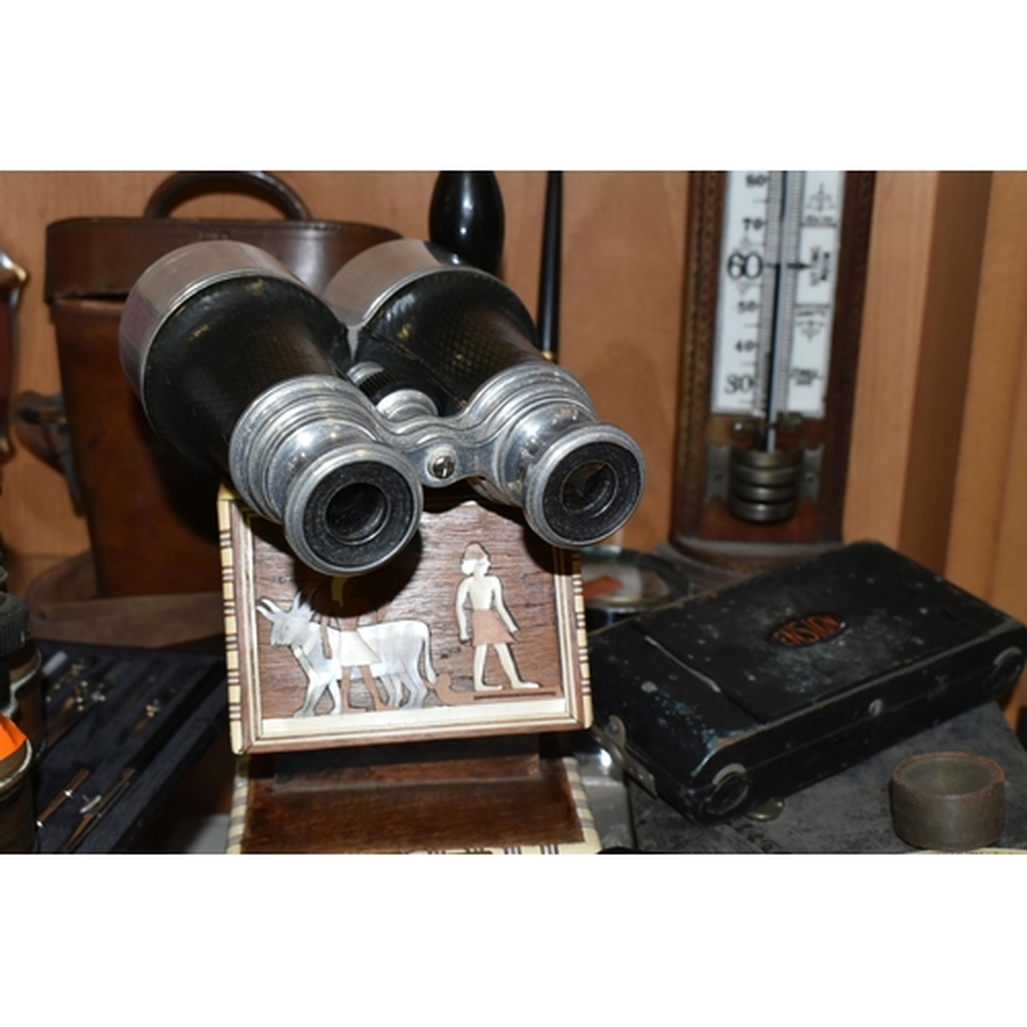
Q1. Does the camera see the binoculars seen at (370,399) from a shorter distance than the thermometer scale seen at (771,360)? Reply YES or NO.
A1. YES.

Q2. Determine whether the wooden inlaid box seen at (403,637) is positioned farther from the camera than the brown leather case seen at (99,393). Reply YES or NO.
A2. NO.

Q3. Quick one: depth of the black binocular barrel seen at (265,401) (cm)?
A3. 51.6 centimeters.

